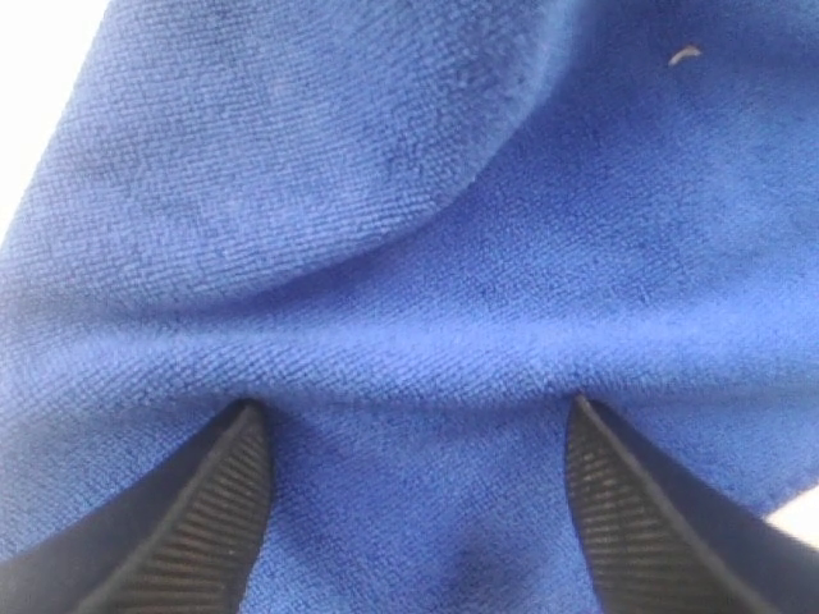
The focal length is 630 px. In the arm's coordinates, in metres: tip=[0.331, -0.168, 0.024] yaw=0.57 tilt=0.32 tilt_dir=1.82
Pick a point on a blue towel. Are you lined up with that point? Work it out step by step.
Blue towel: at (504, 216)
Going straight down, the gripper lands at: (414, 441)
Gap right in the picture ≈ 0.019 m
Gap up in the picture ≈ 0.044 m
Picture right, in the arm's axes = (cos(yaw), sin(yaw)) = (cos(0.57), sin(0.57)) = (0.842, 0.540)
Picture up, in the arm's axes = (-sin(yaw), cos(yaw)) = (-0.540, 0.842)
Move = gap right × picture right + gap up × picture up = 0.019 × (0.842, 0.540) + 0.044 × (-0.540, 0.842) = (-0.008, 0.047) m
Target = tip + move = (0.331, -0.168) + (-0.008, 0.047) = (0.323, -0.121) m
Distance to move = √((-0.008)² + 0.047²) = 0.048 m
Lined up (within 0.02 m)? 0.048 ≥ 0.02, so no
